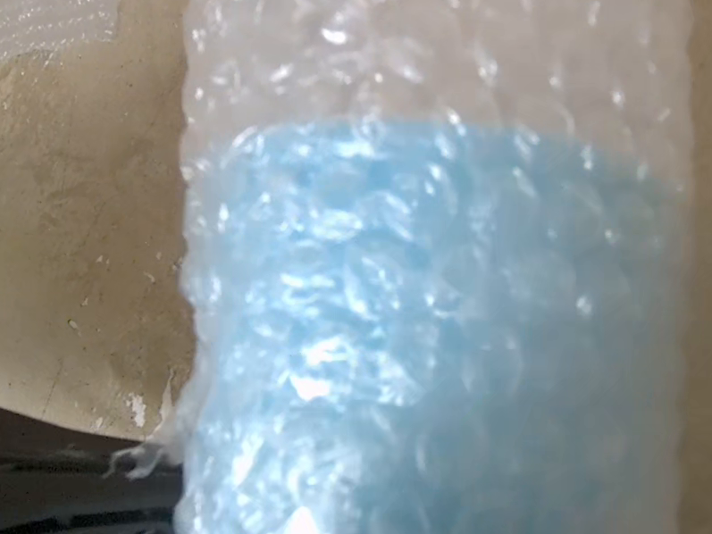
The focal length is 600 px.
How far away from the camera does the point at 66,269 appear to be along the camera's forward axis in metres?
0.311

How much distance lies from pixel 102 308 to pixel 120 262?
2.2cm

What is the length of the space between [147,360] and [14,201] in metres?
0.160

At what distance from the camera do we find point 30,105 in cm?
36.6

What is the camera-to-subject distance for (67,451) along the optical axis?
5.15 inches

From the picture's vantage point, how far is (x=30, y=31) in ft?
1.206

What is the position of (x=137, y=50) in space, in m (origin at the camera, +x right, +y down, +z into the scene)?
(-0.098, -0.092, 0.300)

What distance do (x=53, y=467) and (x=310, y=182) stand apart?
8.7 centimetres

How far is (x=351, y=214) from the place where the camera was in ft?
0.258

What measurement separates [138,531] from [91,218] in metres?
0.198

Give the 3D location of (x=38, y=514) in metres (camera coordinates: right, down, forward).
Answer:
(-0.059, 0.044, 0.120)

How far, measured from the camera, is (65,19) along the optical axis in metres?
0.342

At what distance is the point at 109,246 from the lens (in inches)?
11.38

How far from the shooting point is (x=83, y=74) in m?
0.331

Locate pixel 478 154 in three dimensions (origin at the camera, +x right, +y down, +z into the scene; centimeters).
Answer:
(1.6, -1.3, 7.6)

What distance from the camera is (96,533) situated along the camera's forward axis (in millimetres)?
126
